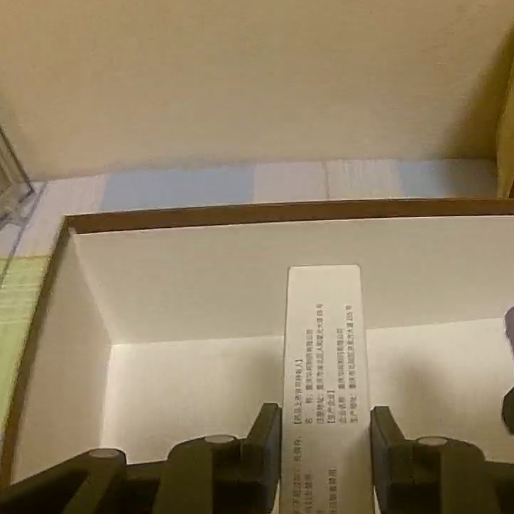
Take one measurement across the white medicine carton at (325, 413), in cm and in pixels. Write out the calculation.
True span ~ 2.4 cm
Edges: (282, 413), (368, 413)
Span in pixels = 368 - 282 = 86 px
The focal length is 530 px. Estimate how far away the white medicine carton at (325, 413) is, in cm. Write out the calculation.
Distance = focal length * true span / span in pixels = 530 * 2.4 / 86 = 14.8 cm
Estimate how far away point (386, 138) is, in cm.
53.9
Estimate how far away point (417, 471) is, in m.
0.10
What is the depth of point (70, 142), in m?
0.47
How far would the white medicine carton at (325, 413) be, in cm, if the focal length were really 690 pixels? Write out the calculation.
Distance = focal length * true span / span in pixels = 690 * 2.4 / 86 = 19.3 cm
